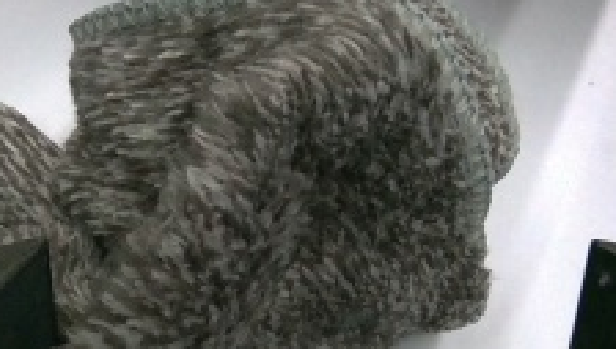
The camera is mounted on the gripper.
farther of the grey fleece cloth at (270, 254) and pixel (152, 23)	pixel (152, 23)
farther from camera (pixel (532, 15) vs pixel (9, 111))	pixel (532, 15)
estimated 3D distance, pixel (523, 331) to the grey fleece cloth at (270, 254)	11 cm
